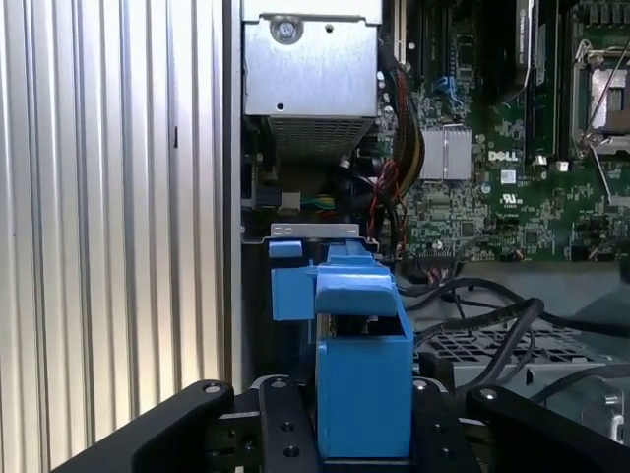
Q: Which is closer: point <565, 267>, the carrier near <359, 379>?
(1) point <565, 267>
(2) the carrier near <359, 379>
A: 2
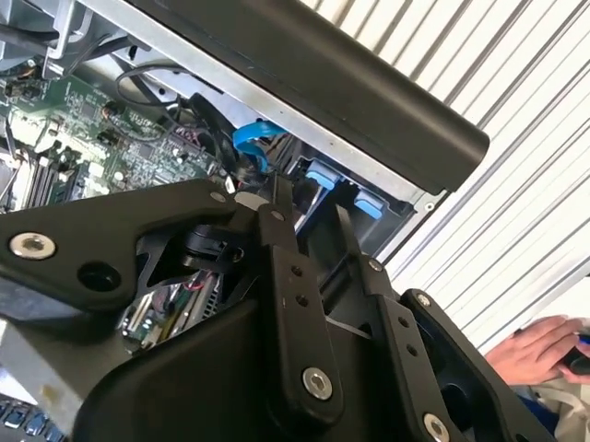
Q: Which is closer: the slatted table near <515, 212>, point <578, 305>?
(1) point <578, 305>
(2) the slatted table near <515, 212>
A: 2
